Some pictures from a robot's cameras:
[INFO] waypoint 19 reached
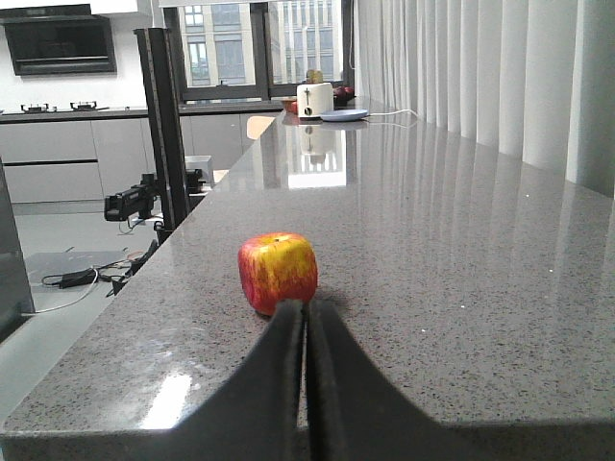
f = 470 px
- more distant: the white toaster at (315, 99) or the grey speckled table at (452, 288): the white toaster
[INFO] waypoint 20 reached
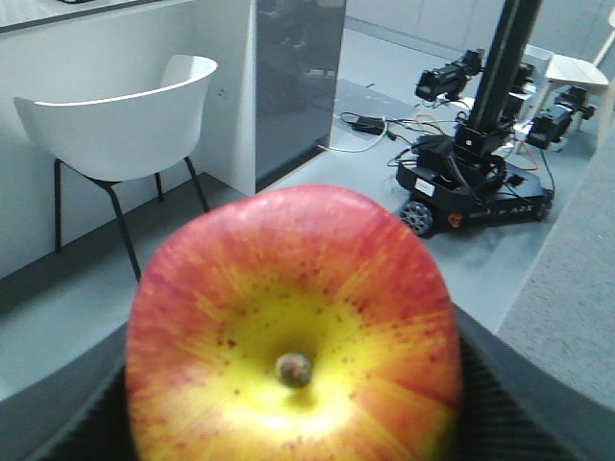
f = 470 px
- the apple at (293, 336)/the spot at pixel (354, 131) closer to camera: the apple at (293, 336)
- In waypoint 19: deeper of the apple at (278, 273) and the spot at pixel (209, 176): the spot at pixel (209, 176)
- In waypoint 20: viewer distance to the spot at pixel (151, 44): 1.76m
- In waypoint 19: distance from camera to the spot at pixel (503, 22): 1.08m
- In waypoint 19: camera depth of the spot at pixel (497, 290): 0.44m
